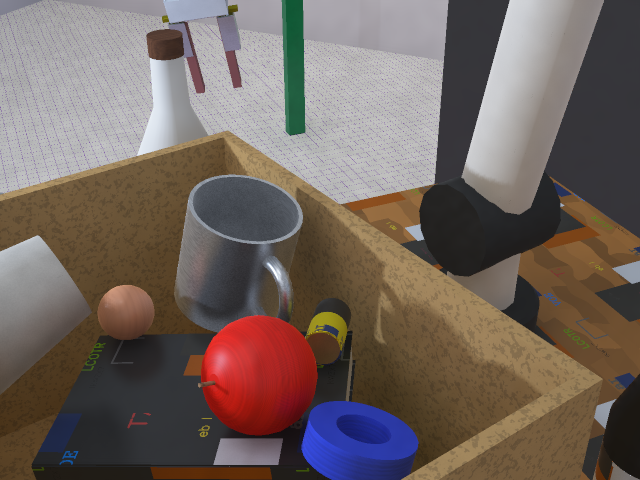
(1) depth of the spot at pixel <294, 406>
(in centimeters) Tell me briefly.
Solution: Estimated at 46.6 cm.
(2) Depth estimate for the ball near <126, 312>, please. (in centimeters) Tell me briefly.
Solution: About 57.0 cm.
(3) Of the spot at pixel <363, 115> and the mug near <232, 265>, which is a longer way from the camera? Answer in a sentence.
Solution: The spot at pixel <363, 115> is deeper.
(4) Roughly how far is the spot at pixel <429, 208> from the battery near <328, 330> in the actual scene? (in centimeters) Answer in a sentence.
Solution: It comes to 27.3 cm.
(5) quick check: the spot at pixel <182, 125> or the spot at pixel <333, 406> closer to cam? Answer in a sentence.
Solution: The spot at pixel <333, 406> is closer to the camera.
